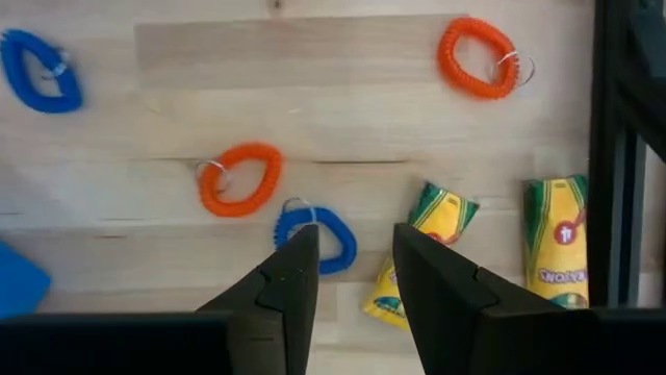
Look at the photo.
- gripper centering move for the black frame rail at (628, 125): right: 17.0 cm and up: 1.8 cm
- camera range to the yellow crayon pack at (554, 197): 21.2 cm
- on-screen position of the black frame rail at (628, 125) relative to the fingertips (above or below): above
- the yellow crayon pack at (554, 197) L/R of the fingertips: right
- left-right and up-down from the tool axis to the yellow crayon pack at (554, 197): right: 13.0 cm and down: 2.6 cm
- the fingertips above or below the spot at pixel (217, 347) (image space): above
